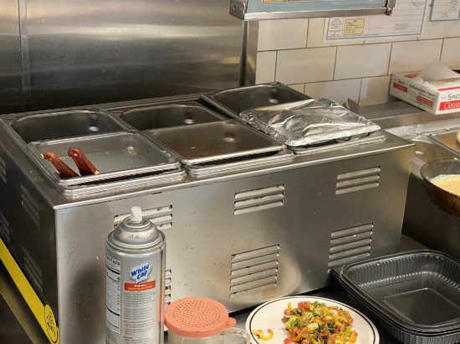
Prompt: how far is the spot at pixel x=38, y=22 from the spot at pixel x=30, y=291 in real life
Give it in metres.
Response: About 0.42 m, straight-line.

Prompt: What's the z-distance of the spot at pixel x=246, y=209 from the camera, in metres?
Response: It's about 1.41 m away.

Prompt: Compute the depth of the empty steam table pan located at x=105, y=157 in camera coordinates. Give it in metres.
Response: The camera is 1.43 m from the empty steam table pan located at x=105, y=157.

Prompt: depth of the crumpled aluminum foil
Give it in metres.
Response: The crumpled aluminum foil sits about 1.51 m away.

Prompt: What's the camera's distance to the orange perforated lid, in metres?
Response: It's roughly 1.32 m from the lens.

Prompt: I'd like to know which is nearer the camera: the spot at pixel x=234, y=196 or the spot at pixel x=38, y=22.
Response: That's the spot at pixel x=234, y=196.

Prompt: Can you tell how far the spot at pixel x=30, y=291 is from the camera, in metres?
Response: Somewhere near 1.42 m.

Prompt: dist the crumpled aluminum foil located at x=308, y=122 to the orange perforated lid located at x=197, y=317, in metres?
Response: About 0.35 m, straight-line.

